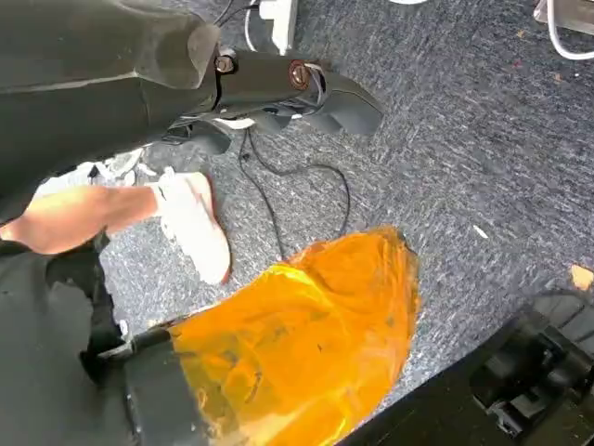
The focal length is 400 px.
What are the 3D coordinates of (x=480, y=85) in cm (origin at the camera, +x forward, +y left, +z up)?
(58.3, -26.4, 19.9)

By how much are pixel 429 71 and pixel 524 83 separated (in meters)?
0.139

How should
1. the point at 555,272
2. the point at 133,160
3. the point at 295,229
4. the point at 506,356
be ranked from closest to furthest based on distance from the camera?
1. the point at 506,356
2. the point at 555,272
3. the point at 295,229
4. the point at 133,160

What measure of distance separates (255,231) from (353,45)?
40.6cm

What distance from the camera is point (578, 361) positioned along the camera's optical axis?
182 mm

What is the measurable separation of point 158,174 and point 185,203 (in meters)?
0.249

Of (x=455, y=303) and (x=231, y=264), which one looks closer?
(x=455, y=303)

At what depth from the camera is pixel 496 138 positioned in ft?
1.865

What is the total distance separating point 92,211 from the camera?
662 mm

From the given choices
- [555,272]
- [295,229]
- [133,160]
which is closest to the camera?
[555,272]

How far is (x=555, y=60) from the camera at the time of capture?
1.733 feet

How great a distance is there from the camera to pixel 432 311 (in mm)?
619

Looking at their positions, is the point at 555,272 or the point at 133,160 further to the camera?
the point at 133,160

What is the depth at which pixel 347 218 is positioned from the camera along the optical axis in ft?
2.334

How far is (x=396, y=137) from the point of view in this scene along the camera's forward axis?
2.167 ft

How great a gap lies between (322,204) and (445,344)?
31.3 centimetres

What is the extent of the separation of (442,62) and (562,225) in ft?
0.960

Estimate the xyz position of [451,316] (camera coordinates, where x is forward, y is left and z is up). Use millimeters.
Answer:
(601, -230, -139)

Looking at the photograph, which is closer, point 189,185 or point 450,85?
point 450,85

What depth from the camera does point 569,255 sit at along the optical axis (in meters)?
0.514

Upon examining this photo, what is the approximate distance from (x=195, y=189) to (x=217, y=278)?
208 mm

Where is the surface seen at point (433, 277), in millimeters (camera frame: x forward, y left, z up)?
(617, -209, -83)

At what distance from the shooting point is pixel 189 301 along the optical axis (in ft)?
3.160
